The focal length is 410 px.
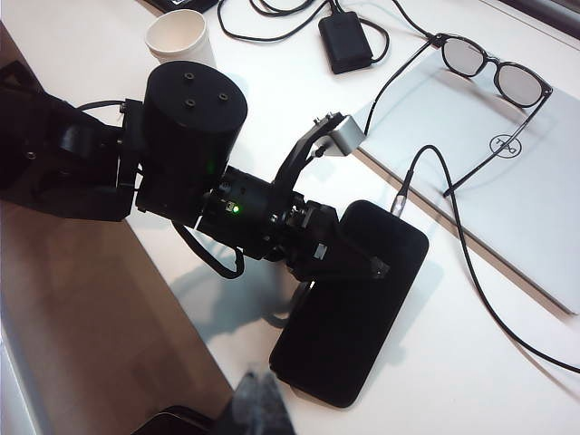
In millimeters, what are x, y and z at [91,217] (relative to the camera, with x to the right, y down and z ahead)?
(-135, 1, 276)

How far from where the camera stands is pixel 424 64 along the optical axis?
19.96 inches

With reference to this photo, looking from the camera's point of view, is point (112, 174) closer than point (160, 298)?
Yes

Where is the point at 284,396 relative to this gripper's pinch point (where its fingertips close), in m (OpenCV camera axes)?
(-0.001, 0.120, 0.265)

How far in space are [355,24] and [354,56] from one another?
0.061 meters

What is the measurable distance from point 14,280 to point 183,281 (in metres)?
1.220

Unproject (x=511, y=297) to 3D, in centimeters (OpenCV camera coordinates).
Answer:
(19.4, 7.3, 37.2)

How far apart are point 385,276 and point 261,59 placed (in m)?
0.359

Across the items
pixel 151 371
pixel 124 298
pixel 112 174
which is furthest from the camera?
pixel 124 298

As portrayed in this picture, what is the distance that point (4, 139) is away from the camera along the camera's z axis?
9.21 inches

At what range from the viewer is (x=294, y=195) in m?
0.320

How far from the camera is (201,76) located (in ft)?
0.879

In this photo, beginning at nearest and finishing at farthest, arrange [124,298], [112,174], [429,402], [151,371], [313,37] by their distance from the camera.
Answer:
[112,174] < [429,402] < [313,37] < [151,371] < [124,298]

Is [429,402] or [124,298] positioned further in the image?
[124,298]

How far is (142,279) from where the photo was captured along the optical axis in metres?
1.279

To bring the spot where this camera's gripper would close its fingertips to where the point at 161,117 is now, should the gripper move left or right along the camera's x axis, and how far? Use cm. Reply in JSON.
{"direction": "left", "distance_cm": 7.0}

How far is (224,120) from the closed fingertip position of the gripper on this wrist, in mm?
191

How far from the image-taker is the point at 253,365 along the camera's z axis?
0.376 m

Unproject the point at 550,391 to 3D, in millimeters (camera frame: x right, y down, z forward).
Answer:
(205, 141, 332)

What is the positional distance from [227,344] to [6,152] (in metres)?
0.241

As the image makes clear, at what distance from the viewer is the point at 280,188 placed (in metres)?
0.304

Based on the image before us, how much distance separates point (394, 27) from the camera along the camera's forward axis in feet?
1.856

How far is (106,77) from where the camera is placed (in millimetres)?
602

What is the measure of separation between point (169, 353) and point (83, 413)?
26.5cm

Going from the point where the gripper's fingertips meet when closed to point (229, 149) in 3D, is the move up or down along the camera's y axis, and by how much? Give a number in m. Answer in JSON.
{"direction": "up", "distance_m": 0.082}

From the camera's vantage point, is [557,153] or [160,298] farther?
[160,298]

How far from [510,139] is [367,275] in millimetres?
236
